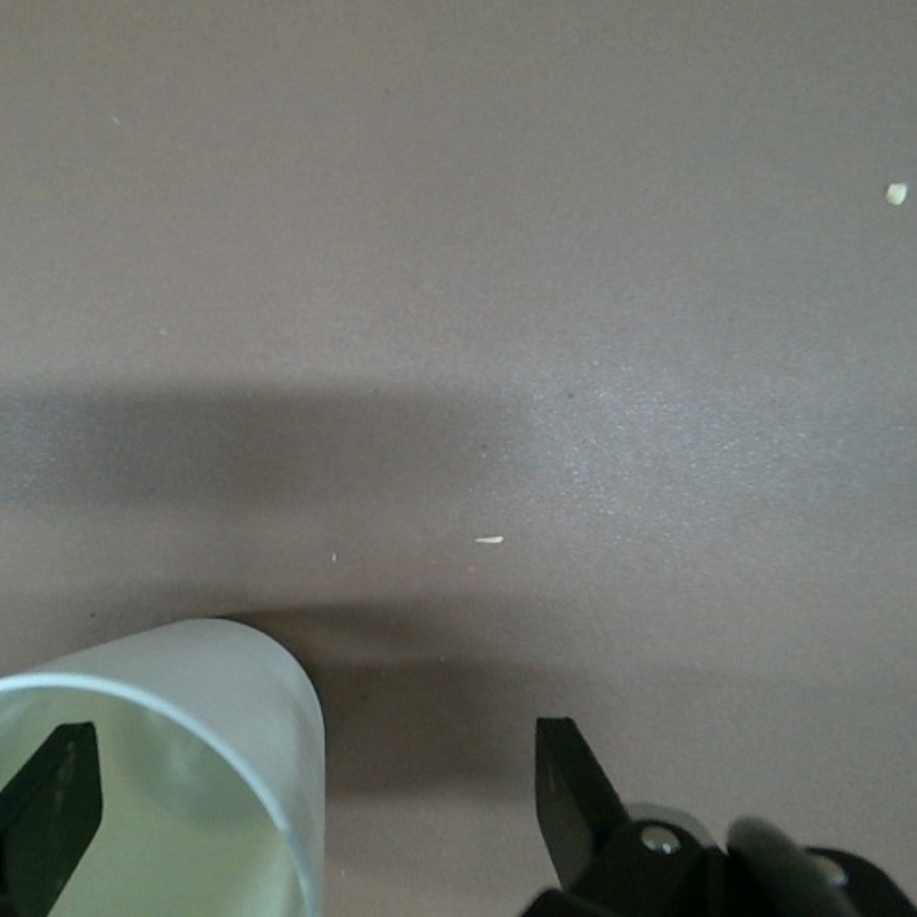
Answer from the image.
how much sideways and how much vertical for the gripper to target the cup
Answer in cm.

left by 1.5 cm / up by 2.7 cm

